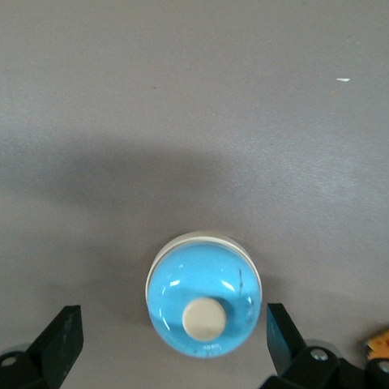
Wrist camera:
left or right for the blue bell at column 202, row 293 right
